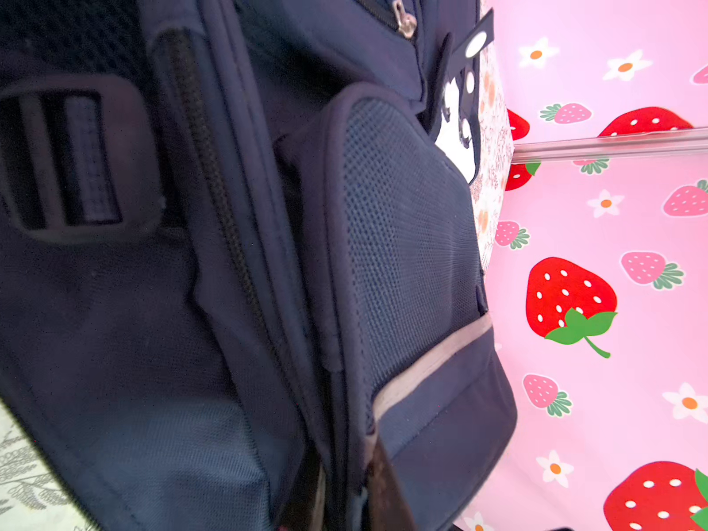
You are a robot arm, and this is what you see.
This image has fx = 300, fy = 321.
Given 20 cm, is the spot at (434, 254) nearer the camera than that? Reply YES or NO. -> YES
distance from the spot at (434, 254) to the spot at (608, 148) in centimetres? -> 83.1
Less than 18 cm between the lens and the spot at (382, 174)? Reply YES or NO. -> YES
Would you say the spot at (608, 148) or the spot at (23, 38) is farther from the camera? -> spot at (608, 148)
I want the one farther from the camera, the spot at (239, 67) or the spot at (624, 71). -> spot at (624, 71)
